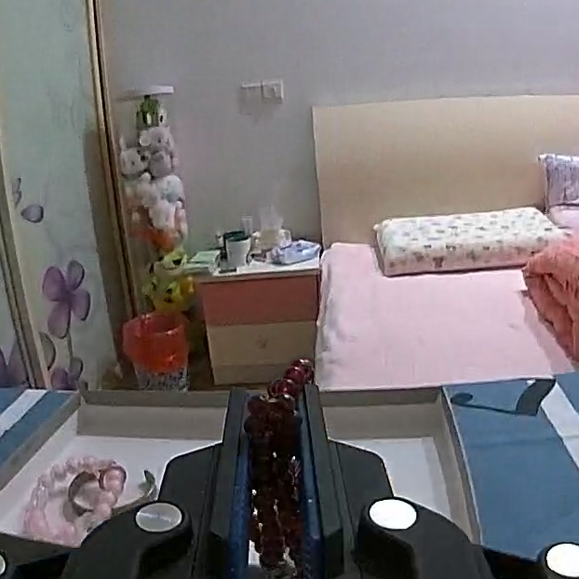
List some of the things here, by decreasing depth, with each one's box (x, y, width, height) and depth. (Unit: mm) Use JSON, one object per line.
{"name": "red plastic bucket", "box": [122, 313, 67, 77], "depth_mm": 2057}
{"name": "white patterned pillow", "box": [375, 207, 193, 69], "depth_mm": 1809}
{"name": "white tray", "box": [320, 388, 158, 153], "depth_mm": 428}

